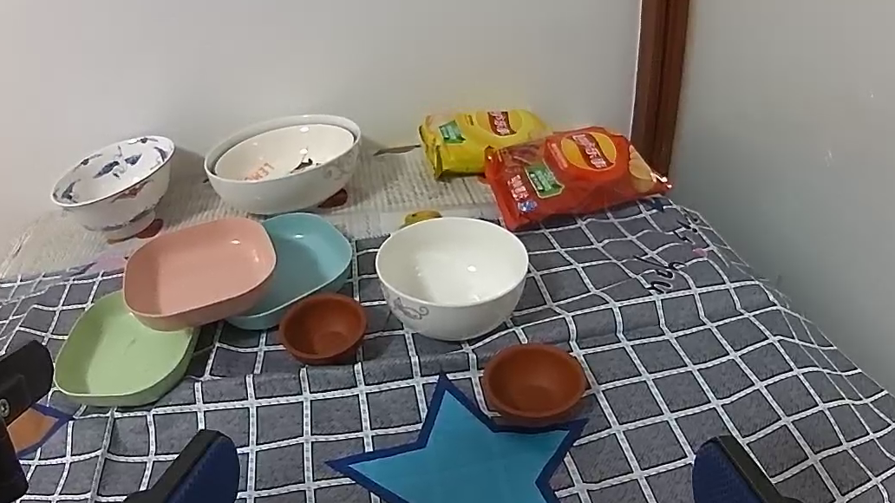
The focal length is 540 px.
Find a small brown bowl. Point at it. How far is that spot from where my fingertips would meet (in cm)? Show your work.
Where the fingertips would meet: at (472, 431), depth ≈ 12.9 cm
Small brown bowl: at (532, 381), depth ≈ 38.3 cm
Ahead = object depth − fingertip depth = 38.3 − 12.9 = 25.4 cm
Right of the fingertips ≈ 4.6 cm
Down from the fingertips ≈ 3.4 cm
Distance = √(ahead² + right² + down²) = √(25.4² + 4.6² + 3.4²) = 26.0 cm
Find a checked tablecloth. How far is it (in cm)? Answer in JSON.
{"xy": [716, 353], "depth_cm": 41.2}
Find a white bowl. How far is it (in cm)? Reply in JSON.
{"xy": [452, 279], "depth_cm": 47.1}
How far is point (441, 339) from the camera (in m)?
0.42
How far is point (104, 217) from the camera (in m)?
0.52
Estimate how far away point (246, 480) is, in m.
0.33
